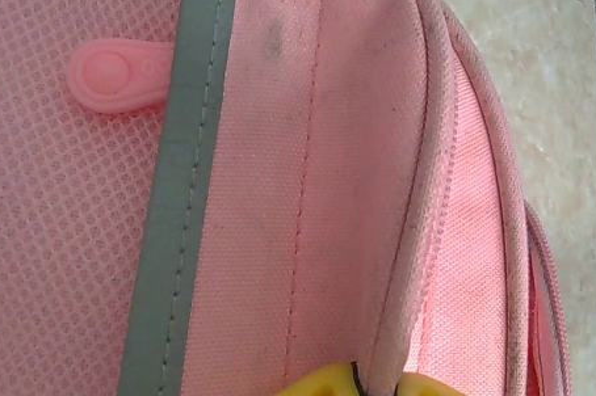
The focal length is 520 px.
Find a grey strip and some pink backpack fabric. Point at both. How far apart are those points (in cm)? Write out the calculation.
Grey strip: at (154, 350), depth ≈ 9.6 cm
Pink backpack fabric: at (411, 249), depth ≈ 8.7 cm
Offset across the image ≈ 5.1 cm
Depth offset = 9.6 − 8.7 = 0.9 cm
Total distance = √(offset across the image² + depth offset²) = √(5.1² + 0.9²) = 5.2 cm
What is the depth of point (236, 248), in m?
0.106
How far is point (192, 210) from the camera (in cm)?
10.5
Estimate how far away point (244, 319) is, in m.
0.102
